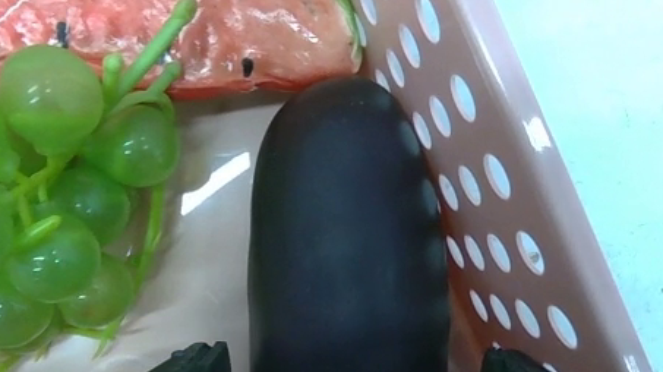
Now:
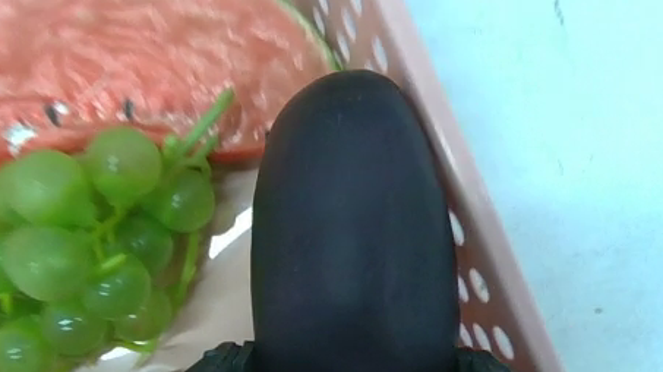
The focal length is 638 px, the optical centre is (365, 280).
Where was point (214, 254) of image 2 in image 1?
[185, 213]
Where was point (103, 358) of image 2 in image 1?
[54, 348]
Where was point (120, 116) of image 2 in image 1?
[53, 43]
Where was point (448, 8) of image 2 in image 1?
out of view
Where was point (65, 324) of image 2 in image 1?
out of view
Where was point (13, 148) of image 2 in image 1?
out of view
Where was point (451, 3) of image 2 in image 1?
out of view
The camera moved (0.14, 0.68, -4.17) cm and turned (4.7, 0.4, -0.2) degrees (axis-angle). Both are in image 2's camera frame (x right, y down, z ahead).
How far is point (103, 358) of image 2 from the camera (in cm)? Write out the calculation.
Match in image 1: (54, 348)
Lens distortion: small
With the camera's turn undone = (54, 348) rotated by (-4.7, -0.4, 0.2) degrees = (44, 401)
Shift in x = 44 - 103 = -59 px
Pixels from centre = 44 - 365 = -321 px
Depth = (focal length · move right - pixels from centre · move ahead) / shift = (638 · 0.14 - (-321) · (-4.17)) / (-59) = (89.32 - 1338.57) / (-59) = -1249.25 / (-59) = 21.2 cm
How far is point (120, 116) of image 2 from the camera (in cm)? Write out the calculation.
Match in image 1: (53, 43)
Lens distortion: small
With the camera's turn undone = (53, 43) rotated by (-4.7, -0.4, 0.2) degrees = (57, 99)
Shift in x = 57 - 120 = -63 px
Pixels from centre = 57 - 365 = -308 px
Depth = (focal length · move right - pixels from centre · move ahead) / shift = (638 · 0.14 - (-308) · (-4.17)) / (-63) = (89.32 - 1284.36) / (-63) = -1195.04 / (-63) = 19.0 cm
